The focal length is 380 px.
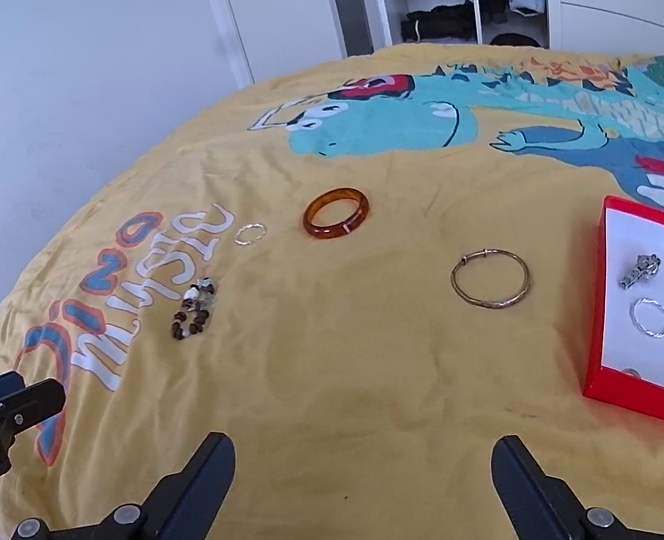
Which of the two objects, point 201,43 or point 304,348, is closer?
point 304,348

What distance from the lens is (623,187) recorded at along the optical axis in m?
0.345

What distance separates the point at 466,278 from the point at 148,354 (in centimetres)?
29.1

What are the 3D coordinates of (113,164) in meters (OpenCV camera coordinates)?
(-1.041, -0.544, 1.553)

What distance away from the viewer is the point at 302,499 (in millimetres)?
195

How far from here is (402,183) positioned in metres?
0.433

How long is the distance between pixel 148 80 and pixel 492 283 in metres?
2.037

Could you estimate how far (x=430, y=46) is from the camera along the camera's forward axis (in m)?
1.016

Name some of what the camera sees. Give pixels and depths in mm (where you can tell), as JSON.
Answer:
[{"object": "small silver ring", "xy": [251, 235]}, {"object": "thin gold bangle", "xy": [490, 285]}, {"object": "beaded bracelet", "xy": [193, 318]}, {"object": "amber bangle", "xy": [337, 213]}, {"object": "bed", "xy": [355, 410], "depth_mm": 236}]

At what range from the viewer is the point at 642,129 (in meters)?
0.455

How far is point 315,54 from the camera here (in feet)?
5.932

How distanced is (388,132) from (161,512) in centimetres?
58.1

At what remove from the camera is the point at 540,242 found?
0.317 meters

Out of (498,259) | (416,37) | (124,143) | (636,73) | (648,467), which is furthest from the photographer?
(124,143)

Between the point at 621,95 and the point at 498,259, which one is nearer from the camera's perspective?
the point at 498,259

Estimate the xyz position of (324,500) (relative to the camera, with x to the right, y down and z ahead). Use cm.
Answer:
(-0.7, 13.4, 19.3)

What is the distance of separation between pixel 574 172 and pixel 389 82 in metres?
0.535

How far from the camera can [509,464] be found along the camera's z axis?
86 mm
